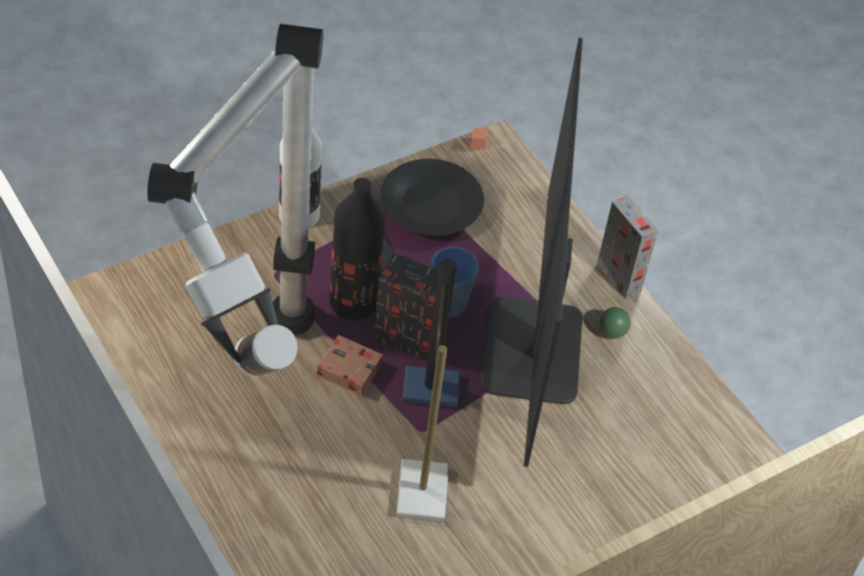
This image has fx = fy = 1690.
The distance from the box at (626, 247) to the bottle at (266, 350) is eighty-six centimetres.
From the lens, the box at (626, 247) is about three hundred three centimetres away.
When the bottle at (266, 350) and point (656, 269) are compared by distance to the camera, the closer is the bottle at (266, 350).
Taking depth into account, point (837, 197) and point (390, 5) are one hundred thirty centimetres apart.
